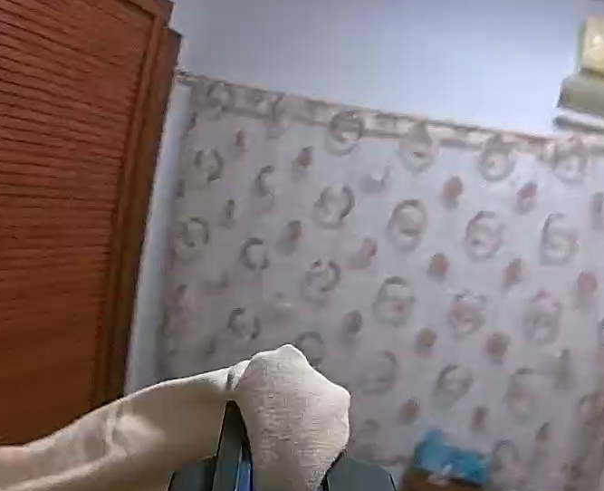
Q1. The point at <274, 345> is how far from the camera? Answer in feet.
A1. 8.2 ft

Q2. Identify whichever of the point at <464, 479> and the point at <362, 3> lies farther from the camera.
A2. the point at <362, 3>

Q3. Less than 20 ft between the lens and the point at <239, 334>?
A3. yep

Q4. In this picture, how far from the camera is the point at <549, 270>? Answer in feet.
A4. 7.0 ft

